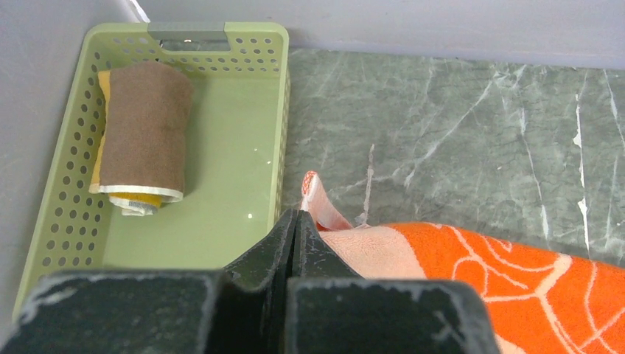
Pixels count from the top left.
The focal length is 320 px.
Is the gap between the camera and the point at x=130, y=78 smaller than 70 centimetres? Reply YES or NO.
YES
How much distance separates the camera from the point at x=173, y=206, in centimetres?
Maybe 35.5 centimetres.
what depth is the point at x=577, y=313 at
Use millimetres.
Somewhere near 287 millimetres.
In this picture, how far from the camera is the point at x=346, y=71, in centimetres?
The camera is 38.2 centimetres from the point at x=346, y=71.
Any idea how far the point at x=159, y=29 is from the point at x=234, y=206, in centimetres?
My estimate is 19.7 centimetres.
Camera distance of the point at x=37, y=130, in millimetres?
The camera is 281 millimetres from the point at x=37, y=130.
